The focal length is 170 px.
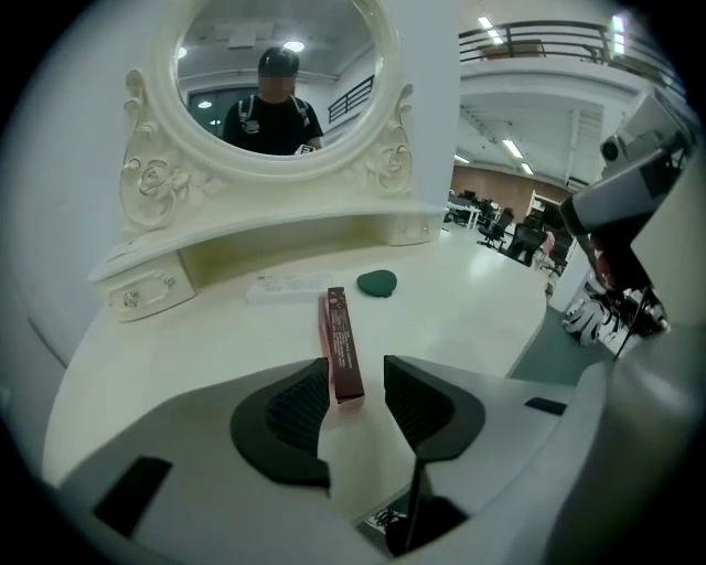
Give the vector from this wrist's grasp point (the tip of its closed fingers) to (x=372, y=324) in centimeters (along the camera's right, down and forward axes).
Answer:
(1.2, -0.4, 6.8)

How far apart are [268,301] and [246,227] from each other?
10.8 centimetres

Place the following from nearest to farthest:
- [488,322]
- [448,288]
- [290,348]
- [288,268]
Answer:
[290,348]
[488,322]
[448,288]
[288,268]

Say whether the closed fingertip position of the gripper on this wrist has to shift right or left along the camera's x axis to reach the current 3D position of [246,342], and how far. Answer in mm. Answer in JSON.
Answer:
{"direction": "left", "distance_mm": 119}

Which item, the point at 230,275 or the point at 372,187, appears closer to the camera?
the point at 230,275

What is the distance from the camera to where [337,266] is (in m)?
0.287

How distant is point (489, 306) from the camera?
20.3 cm

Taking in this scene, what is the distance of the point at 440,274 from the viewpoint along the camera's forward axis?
27.6 centimetres

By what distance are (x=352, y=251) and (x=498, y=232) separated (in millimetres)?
3610

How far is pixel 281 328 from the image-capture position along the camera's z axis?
0.168 m

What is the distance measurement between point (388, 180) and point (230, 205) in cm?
37.3

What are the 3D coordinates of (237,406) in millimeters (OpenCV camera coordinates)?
(-43, 47, 45)

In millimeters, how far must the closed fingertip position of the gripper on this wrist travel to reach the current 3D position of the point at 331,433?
61

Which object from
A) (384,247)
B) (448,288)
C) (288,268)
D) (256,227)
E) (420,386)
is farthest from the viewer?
(384,247)

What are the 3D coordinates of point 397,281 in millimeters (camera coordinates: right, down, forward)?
(67, 3, 251)

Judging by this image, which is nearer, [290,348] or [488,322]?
[290,348]

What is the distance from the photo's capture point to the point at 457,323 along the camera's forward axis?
0.582 ft

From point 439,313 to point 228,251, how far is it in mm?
382

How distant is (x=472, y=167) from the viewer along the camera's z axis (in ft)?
12.358

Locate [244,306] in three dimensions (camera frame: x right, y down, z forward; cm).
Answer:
(-14.3, 3.5, 19.4)

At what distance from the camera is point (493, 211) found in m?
3.465

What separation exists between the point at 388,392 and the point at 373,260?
0.242 metres

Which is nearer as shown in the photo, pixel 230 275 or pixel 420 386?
pixel 420 386

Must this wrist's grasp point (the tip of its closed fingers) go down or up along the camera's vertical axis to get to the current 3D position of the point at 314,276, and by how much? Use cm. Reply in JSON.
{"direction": "up", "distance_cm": 5.8}

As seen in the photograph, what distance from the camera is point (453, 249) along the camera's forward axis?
38.1cm

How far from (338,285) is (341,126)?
5.982 m

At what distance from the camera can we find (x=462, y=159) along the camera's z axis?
3.768 meters
